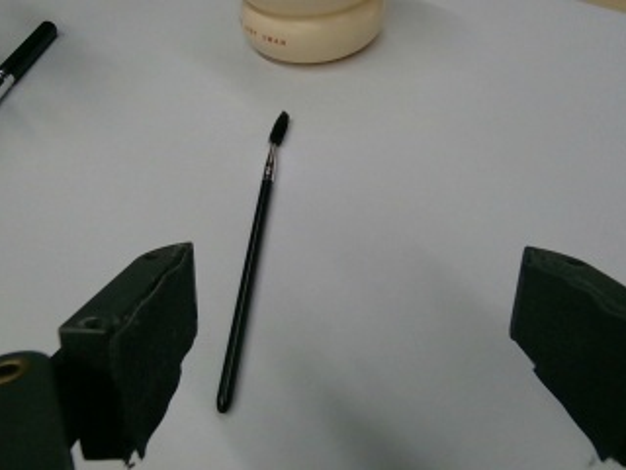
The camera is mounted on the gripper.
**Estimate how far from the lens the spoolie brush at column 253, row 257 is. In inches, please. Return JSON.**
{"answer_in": 7.6}

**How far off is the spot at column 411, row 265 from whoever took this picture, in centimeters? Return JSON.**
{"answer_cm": 18.6}

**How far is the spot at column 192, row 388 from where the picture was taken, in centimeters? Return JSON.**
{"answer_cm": 16.1}

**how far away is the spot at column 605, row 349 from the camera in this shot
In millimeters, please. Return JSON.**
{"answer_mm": 71}

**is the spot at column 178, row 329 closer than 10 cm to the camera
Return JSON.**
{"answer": true}

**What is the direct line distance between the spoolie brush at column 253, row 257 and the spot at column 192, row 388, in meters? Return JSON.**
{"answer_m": 0.060}

